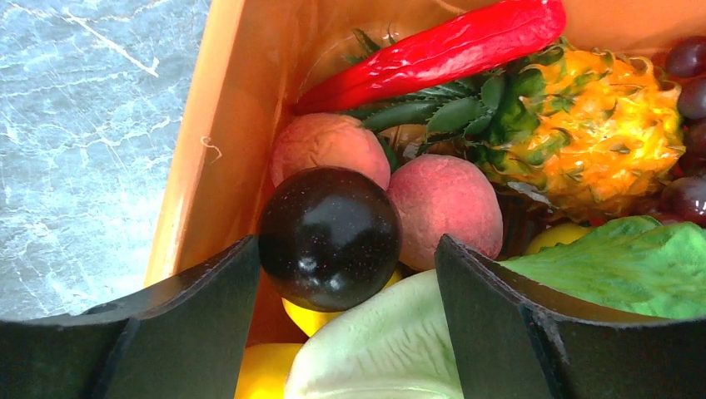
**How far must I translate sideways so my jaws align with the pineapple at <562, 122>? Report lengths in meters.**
0.10 meters to the right

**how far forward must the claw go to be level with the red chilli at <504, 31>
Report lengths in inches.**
3 inches

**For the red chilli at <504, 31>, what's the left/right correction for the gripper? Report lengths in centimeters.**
7 centimeters to the right

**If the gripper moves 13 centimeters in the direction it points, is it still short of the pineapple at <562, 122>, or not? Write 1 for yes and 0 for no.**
0

